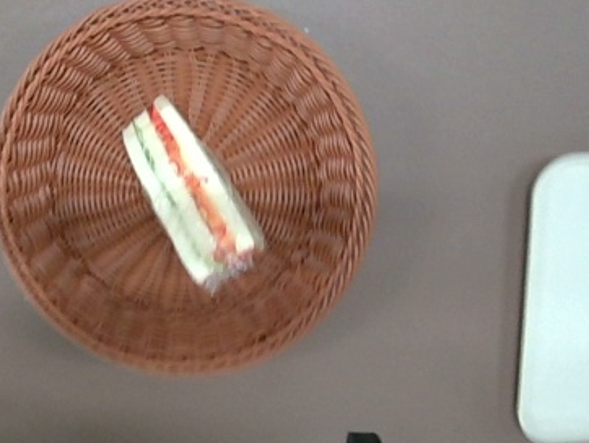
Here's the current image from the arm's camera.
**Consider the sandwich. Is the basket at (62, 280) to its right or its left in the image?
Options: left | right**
left

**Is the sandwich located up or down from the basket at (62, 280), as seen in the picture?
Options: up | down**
up

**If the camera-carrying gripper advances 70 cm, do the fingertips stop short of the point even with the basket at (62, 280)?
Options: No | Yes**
No

